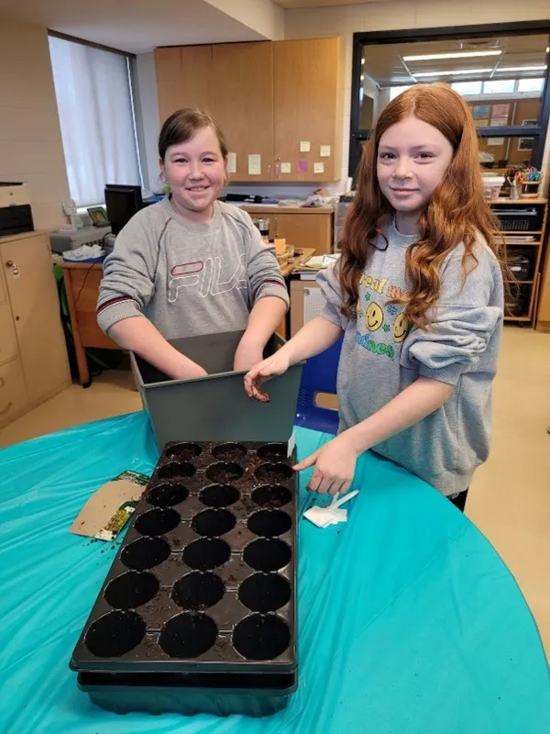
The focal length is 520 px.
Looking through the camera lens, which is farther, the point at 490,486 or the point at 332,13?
the point at 332,13

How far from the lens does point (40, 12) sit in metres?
3.17

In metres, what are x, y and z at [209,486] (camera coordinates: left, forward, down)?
(0.11, 0.87, 0.20)

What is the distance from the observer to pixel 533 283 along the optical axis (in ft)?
13.7

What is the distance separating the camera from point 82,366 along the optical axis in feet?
11.0

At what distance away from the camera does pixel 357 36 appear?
177 inches

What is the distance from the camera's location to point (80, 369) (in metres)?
3.38

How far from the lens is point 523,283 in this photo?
423 cm

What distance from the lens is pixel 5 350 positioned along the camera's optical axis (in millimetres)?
2848

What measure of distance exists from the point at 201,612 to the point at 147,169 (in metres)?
5.35

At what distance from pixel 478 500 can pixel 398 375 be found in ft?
4.75

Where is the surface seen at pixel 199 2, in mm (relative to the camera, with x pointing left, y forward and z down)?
(438, 3039, -2110)

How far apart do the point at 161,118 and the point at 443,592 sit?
16.5 feet

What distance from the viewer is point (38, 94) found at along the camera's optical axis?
11.6ft

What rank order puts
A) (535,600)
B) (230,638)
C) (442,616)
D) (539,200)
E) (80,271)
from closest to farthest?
(230,638) → (442,616) → (535,600) → (80,271) → (539,200)

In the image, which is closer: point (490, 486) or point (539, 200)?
point (490, 486)

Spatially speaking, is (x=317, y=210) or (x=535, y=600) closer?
(x=535, y=600)

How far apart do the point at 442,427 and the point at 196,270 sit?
0.74 meters

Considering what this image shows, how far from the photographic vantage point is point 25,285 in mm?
2939

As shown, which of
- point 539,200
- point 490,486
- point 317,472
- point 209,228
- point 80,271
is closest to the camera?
point 317,472

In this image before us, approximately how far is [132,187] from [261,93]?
1.91 m

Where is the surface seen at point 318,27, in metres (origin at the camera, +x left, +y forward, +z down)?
(-0.38, 4.57, -2.96)

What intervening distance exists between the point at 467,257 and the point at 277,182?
423 centimetres
